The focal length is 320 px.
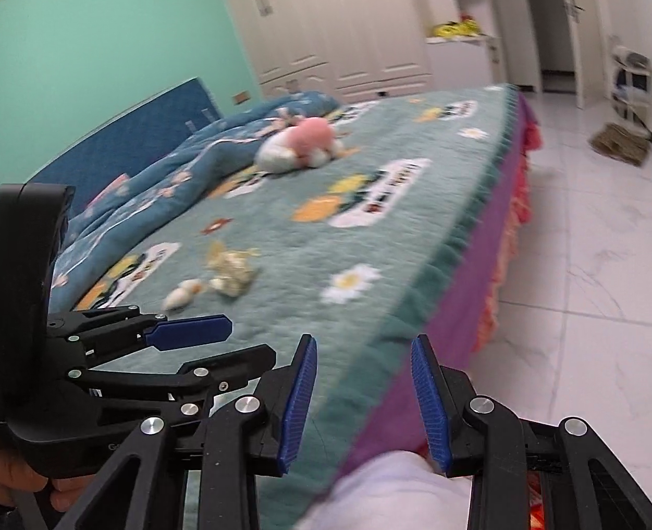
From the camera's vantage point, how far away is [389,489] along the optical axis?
212mm

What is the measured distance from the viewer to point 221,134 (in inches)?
59.35

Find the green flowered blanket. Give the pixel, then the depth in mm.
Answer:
(387, 245), 431 mm

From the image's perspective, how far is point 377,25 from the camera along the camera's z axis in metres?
1.765

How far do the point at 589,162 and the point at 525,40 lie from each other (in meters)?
2.121

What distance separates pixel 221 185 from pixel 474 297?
96.6cm

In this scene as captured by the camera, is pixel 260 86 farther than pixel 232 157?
Yes

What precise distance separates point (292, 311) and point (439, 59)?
2.084 metres

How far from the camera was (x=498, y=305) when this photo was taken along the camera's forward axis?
90.3cm

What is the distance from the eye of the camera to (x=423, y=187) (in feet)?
1.747

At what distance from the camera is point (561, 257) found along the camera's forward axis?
0.931m

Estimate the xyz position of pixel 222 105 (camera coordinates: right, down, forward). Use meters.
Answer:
(-0.929, -1.368, 2.453)

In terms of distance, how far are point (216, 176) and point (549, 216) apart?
1358 mm

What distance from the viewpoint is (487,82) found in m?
1.639

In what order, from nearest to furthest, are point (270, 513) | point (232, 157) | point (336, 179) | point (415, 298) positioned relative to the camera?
1. point (270, 513)
2. point (415, 298)
3. point (336, 179)
4. point (232, 157)

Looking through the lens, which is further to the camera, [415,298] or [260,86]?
[260,86]

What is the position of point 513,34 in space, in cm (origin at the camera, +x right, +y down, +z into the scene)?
(189.5, -247.1, 231.2)

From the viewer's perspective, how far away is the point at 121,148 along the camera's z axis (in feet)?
5.886
